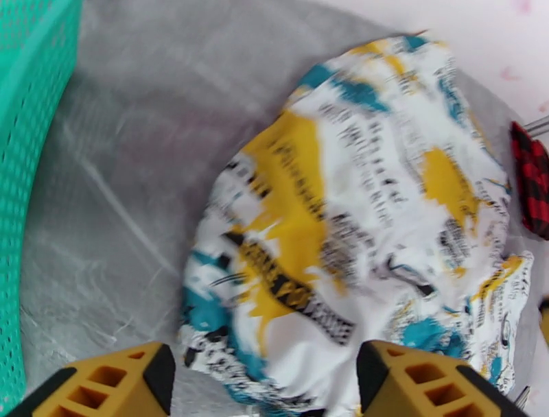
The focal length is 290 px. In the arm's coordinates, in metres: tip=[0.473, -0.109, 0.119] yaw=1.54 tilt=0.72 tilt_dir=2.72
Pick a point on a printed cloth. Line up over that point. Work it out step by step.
Printed cloth: at (278, 307)
Spot straight below the gripper: (231, 319)
Gap right in the image ≈ 0.028 m
Gap up in the image ≈ 0.006 m
Image right, in the arm's axes = (cos(yaw), sin(yaw)) = (cos(1.54), sin(1.54)) = (0.031, 1.000)
Image up, in the arm's axes = (-sin(yaw), cos(yaw)) = (-1.000, 0.031)
Move = gap right · image right + gap up · image up = 0.028 · (0.031, 1.000) + 0.006 · (-1.000, 0.031) = (-0.005, 0.028) m
Goal = tip + move = (0.473, -0.109) + (-0.005, 0.028) = (0.468, -0.081) m
Distance to move = √((-0.005)² + 0.028²) = 0.028 m
Lined up to begin with (within 0.02 m)? 0.028 ≥ 0.02, so no
